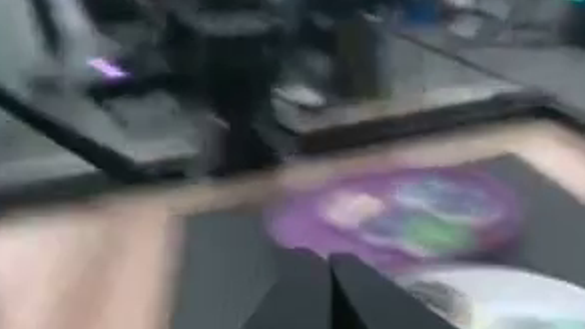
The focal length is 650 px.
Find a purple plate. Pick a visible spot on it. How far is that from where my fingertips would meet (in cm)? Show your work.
Where the fingertips would meet: at (326, 276), depth ≈ 10.9 cm
Purple plate: at (407, 217), depth ≈ 53.9 cm
Forward = object depth − fingertip depth = 53.9 − 10.9 = 43.0 cm
Right of the fingertips ≈ 10.9 cm
Down from the fingertips ≈ 2.5 cm
Total distance = √(forward² + right² + down²) = √(43.0² + 10.9² + 2.5²) = 44.4 cm
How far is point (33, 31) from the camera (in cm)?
316.4
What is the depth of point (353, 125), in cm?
80.7
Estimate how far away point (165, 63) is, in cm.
57.5
